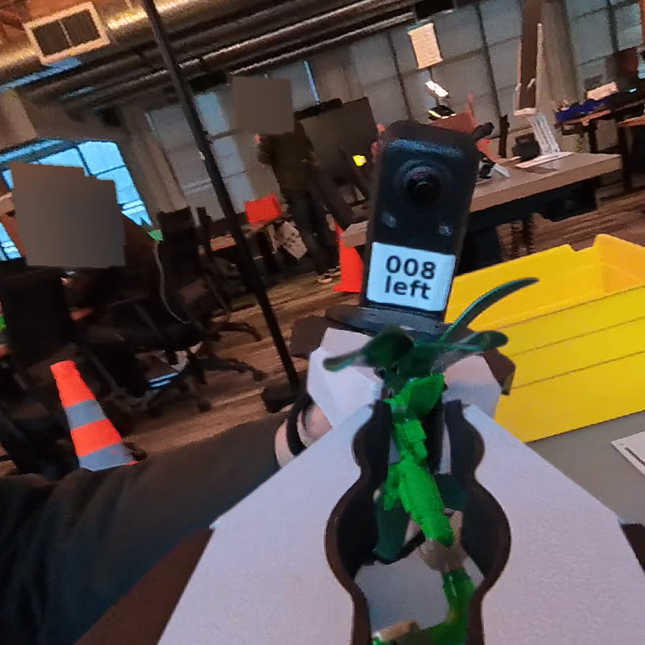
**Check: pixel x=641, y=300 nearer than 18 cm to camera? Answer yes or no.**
No.

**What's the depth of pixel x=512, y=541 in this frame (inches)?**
Depth: 3.3 in.

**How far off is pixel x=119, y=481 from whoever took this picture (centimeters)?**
About 39.1 cm.

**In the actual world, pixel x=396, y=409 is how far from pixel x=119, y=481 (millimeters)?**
It's about 287 mm.

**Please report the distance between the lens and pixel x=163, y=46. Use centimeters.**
The depth is 276.6 cm.

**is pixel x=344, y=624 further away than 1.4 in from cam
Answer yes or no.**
Yes.

